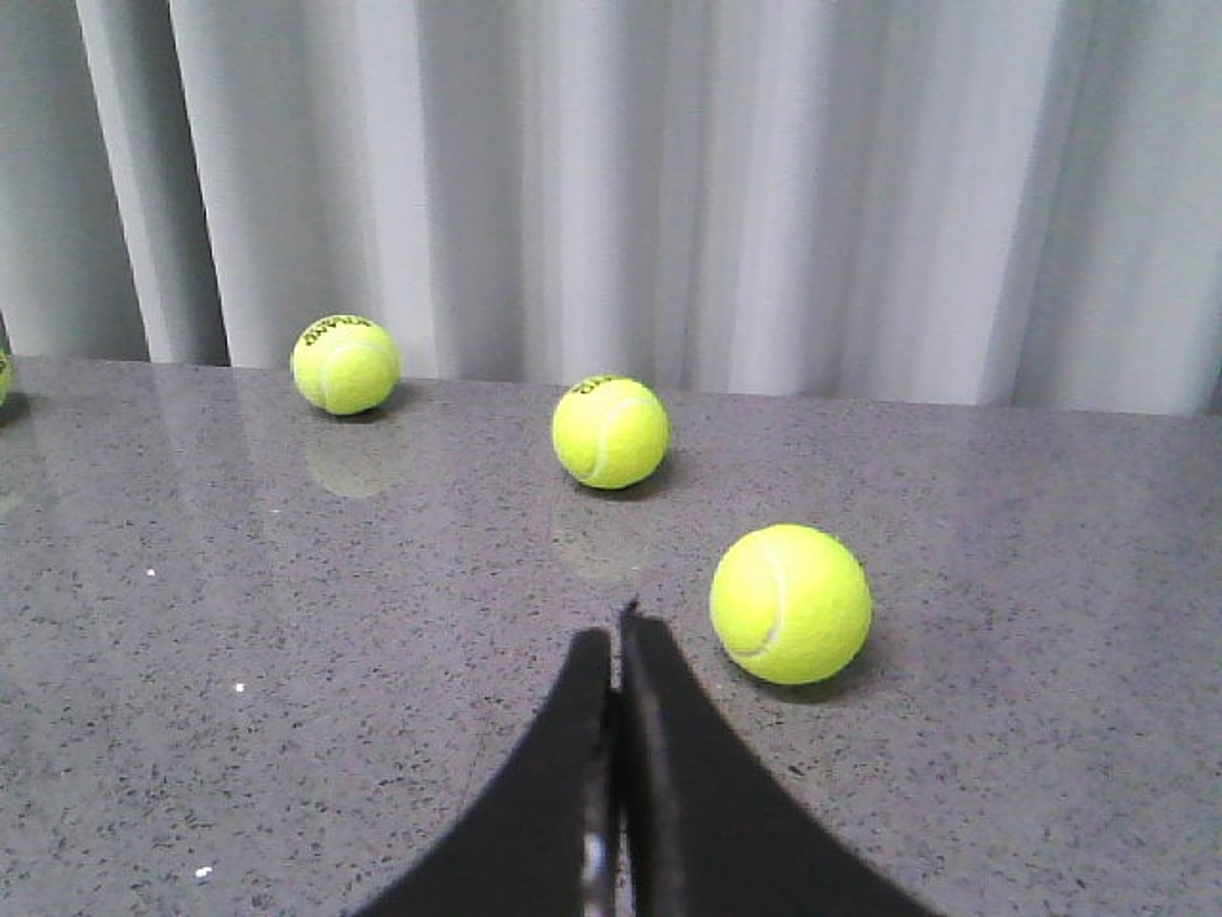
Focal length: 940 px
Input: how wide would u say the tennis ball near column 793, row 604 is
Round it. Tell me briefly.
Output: Side to side, the width of the tennis ball near column 793, row 604 is about 7cm.
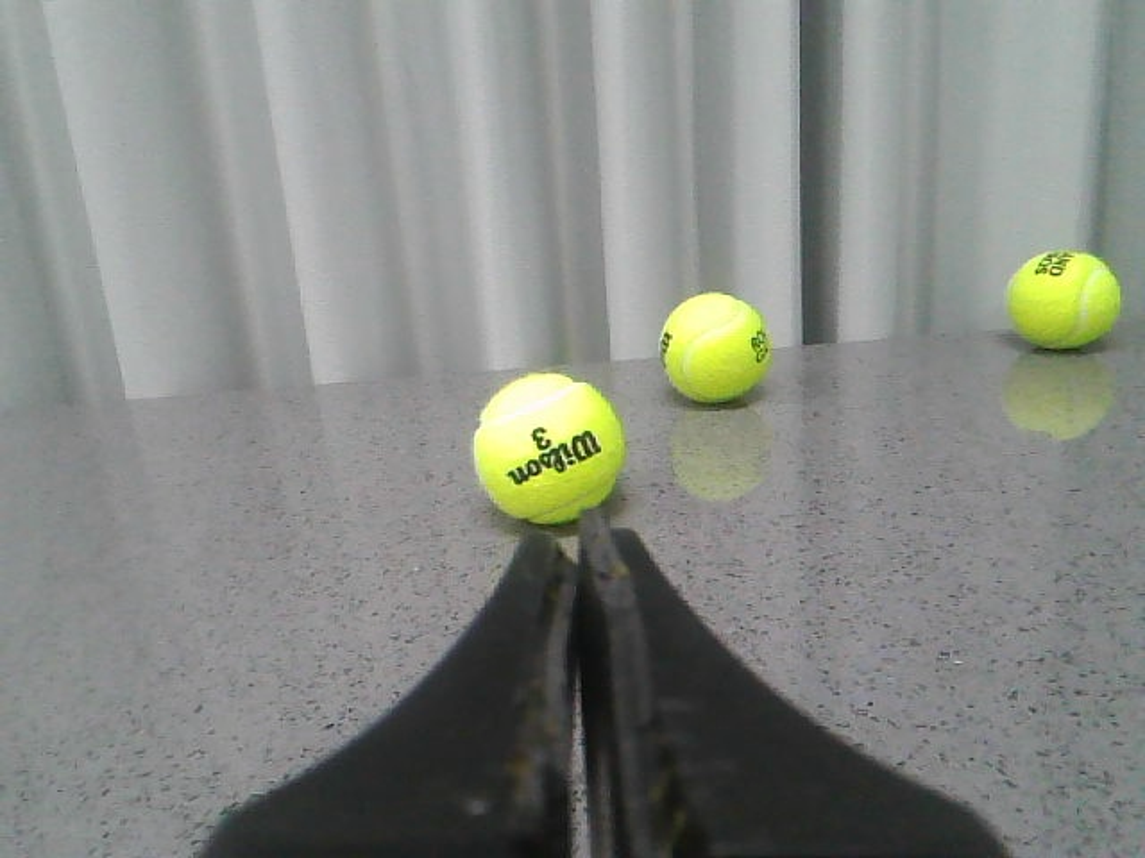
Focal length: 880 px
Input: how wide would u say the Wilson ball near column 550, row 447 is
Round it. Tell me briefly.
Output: Side to side, the width of the Wilson ball near column 550, row 447 is about 7cm.
